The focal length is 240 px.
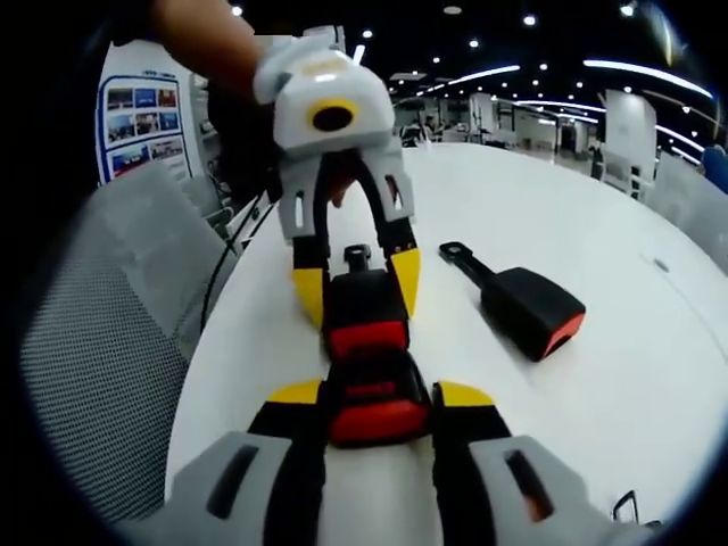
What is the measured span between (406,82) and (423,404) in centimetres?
705.2

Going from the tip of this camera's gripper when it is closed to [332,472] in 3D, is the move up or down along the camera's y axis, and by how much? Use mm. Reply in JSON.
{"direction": "down", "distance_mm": 34}

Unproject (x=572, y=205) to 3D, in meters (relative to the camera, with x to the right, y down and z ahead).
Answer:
(0.420, -0.155, 0.355)

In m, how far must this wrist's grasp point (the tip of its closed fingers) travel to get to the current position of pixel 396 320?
0.041

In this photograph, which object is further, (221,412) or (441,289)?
(441,289)

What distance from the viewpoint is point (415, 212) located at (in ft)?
1.128

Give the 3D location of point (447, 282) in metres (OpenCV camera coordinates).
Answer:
(0.066, 0.003, 0.203)

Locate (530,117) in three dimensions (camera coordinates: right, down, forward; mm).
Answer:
(3878, -3951, 3908)

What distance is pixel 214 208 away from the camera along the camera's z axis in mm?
1675

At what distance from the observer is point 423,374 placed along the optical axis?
0.134 meters

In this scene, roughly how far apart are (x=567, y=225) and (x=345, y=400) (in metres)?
0.391

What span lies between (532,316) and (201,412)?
224 millimetres

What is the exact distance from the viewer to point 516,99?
389.6cm

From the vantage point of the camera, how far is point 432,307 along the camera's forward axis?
180 mm

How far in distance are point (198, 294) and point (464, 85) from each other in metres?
6.926

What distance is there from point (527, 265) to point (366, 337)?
0.186 metres

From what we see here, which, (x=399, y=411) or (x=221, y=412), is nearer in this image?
(x=399, y=411)

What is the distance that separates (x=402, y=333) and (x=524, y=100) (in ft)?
22.661

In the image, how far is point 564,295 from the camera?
126mm

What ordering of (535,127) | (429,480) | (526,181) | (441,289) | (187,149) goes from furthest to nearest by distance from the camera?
(535,127)
(187,149)
(526,181)
(441,289)
(429,480)

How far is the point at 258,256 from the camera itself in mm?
287

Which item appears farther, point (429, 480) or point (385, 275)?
point (385, 275)

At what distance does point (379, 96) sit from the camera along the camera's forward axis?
0.105 meters

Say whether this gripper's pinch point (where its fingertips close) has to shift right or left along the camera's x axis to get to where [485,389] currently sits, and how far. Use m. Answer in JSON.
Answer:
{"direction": "right", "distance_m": 0.062}

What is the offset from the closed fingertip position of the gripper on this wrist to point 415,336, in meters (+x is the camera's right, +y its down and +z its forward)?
(0.026, -0.023, 0.034)

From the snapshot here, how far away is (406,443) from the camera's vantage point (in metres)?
0.100

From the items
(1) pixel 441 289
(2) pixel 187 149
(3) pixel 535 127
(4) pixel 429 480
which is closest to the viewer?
(4) pixel 429 480
